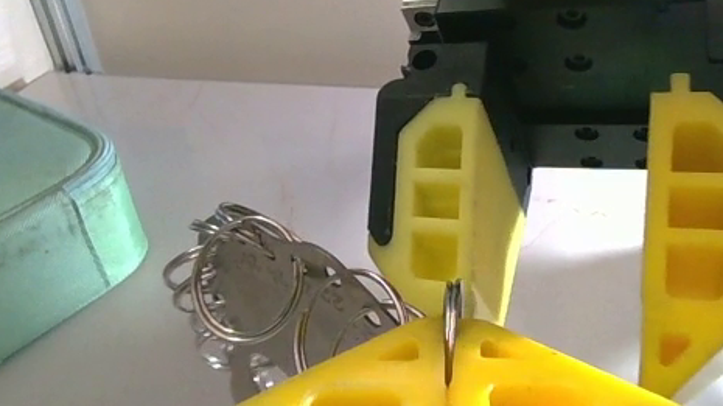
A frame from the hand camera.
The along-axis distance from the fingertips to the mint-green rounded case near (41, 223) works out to 224 mm.
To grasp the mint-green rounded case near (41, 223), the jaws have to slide left.
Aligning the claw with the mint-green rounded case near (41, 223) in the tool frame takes 238 mm left and 134 mm down.
